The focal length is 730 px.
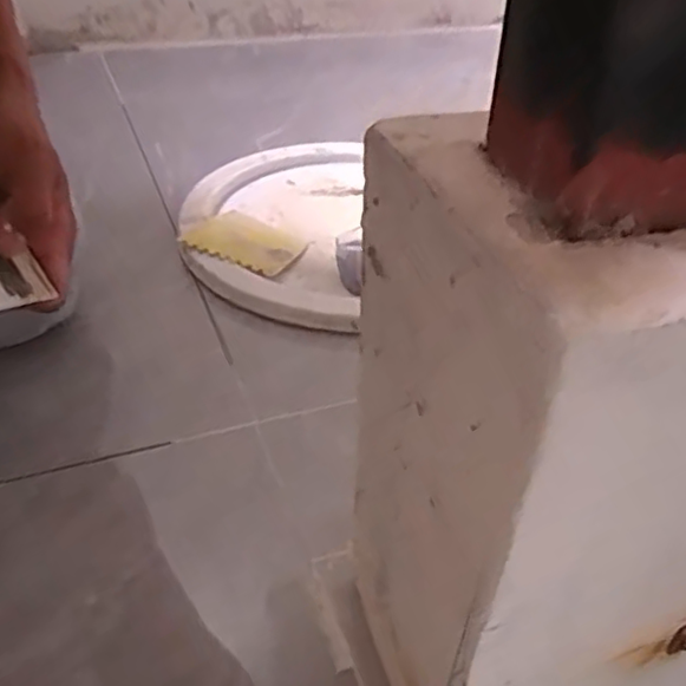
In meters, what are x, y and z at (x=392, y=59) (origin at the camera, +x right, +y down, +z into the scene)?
(0.072, -0.406, 1.084)

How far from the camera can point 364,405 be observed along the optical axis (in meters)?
0.307

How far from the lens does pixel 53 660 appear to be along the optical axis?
0.332 meters

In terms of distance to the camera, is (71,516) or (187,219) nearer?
(71,516)

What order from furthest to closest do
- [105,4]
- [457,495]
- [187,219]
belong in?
[105,4], [187,219], [457,495]

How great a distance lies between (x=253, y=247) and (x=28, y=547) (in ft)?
0.965

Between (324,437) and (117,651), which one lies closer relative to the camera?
(117,651)

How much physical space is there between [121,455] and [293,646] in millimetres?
164

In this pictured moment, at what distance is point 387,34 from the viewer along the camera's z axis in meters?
1.101

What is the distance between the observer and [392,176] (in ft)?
0.739

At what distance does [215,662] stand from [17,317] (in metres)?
0.276

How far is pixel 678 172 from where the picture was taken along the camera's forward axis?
0.184 m

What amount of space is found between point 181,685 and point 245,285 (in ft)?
1.026

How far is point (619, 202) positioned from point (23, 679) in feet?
1.038

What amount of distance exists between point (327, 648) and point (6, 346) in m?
0.292

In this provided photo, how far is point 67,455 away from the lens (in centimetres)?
43.4

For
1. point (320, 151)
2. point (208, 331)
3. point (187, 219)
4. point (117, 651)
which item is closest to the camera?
point (117, 651)

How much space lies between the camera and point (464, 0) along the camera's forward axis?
44.92 inches

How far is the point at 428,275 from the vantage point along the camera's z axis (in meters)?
0.211

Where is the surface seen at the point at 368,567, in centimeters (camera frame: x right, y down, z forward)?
(1.3, 11.0, 35.0)

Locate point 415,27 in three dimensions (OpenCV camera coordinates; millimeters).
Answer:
(108, -466, 1119)

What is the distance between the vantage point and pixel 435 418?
0.752 feet

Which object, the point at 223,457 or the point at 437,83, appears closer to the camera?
the point at 223,457
